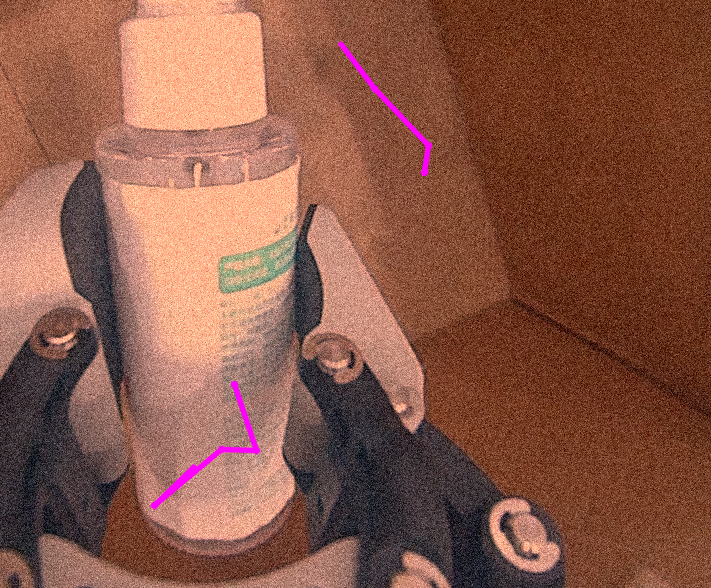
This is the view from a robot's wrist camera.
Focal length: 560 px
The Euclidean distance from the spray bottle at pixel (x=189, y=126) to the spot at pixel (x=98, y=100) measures 139 mm.
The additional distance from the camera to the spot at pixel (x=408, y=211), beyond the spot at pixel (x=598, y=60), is 84 mm.
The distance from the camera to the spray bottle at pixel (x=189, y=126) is 93 mm.
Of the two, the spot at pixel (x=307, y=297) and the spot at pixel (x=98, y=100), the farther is the spot at pixel (x=98, y=100).
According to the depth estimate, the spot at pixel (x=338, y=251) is 118 mm from the camera.
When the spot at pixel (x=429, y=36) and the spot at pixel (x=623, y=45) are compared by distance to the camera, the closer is the spot at pixel (x=623, y=45).
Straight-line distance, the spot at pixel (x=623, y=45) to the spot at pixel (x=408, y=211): 114 mm.
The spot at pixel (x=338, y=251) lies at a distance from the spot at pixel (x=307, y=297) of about 12 mm.
